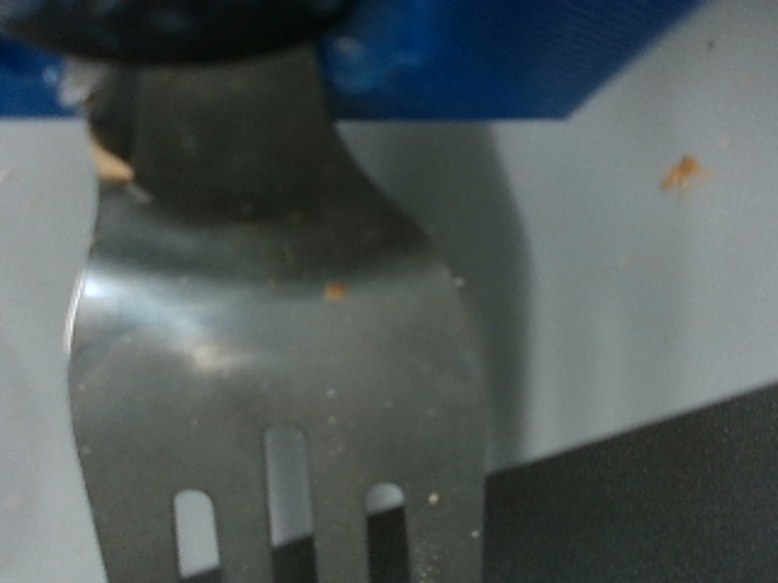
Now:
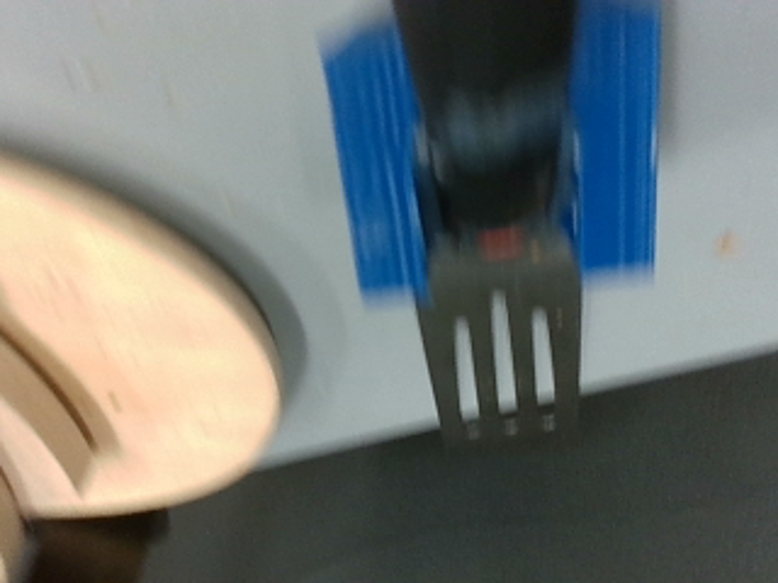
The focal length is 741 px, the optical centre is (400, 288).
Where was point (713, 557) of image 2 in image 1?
out of view
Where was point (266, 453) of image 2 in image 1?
out of view
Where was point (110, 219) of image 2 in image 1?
out of view
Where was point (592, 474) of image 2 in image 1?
out of view
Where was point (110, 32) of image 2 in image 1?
out of view
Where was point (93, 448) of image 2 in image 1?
out of view
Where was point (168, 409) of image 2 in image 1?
out of view
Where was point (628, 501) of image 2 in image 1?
out of view
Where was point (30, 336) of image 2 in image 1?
out of view
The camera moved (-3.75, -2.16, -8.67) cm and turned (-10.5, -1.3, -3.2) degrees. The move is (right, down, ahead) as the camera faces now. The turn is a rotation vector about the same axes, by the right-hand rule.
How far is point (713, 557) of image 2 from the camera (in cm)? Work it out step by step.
In image 1: out of view, so can't triangulate
Estimated depth ≈ 32.4 cm
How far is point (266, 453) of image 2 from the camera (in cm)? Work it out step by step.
In image 1: out of view, so can't triangulate
Estimated depth ≈ 23.9 cm
